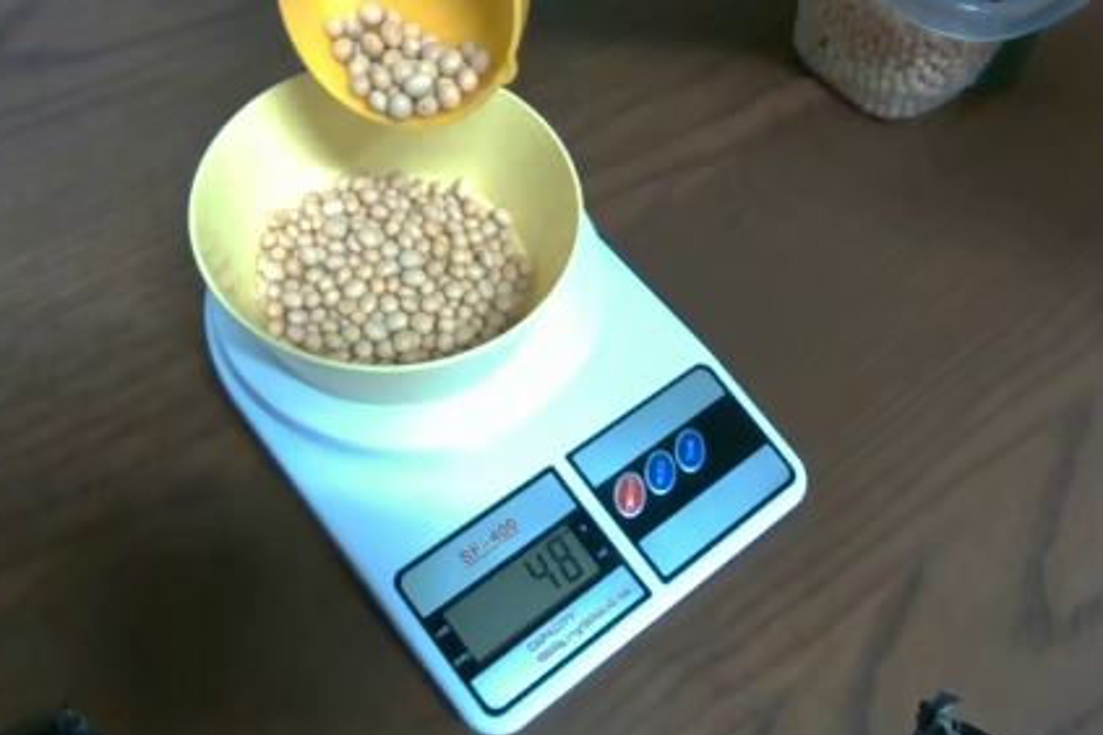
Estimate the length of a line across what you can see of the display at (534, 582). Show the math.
True size ≈ 5.1 cm
Edge pixels: (459, 637), (584, 548)
Apparent size = √((584 - 459)² + (637 - 548)²) = 153 px
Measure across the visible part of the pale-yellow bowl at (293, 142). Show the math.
True size ≈ 11.7 cm
Edge pixels: (190, 224), (569, 258)
Apparent size = √((569 - 190)² + (258 - 224)²) = 381 px
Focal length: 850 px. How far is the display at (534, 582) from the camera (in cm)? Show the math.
Distance = focal length × true size / apparent size = 850 × 5.1 / 153 = 28.3 cm
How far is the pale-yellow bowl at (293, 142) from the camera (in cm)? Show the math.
Distance = focal length × true size / apparent size = 850 × 11.7 / 381 = 26.1 cm
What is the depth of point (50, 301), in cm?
32.9
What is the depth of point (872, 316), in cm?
35.9
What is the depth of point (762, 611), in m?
0.30
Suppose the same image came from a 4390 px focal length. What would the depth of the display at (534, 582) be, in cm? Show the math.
Distance = focal length × true size / apparent size = 4390 × 5.1 / 153 = 146.3 cm
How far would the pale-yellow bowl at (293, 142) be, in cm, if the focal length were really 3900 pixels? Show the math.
Distance = focal length × true size / apparent size = 3900 × 11.7 / 381 = 119.8 cm
